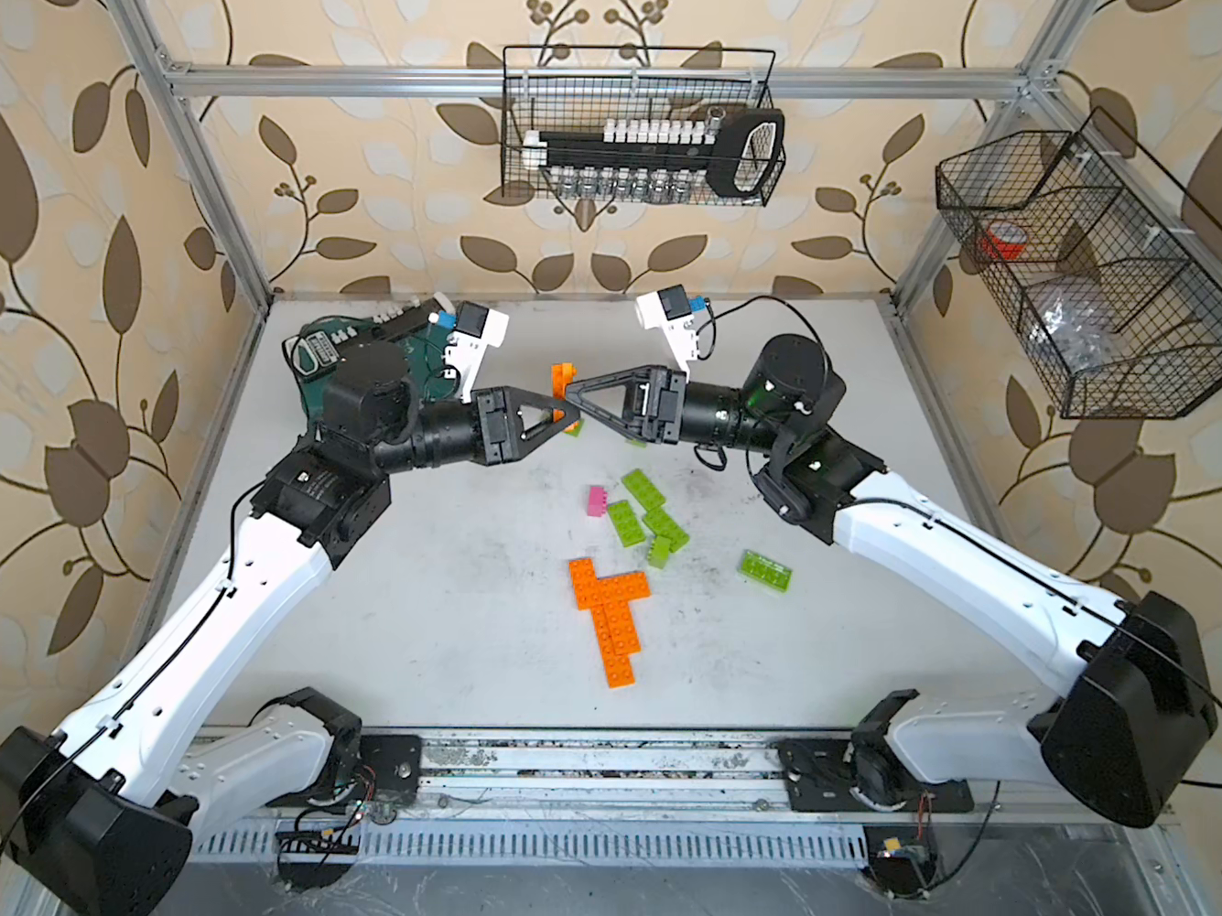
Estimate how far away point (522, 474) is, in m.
1.003
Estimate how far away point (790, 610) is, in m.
0.878
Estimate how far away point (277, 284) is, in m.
1.258
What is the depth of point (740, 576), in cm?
90.1
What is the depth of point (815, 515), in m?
0.565
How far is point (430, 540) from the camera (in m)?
0.940
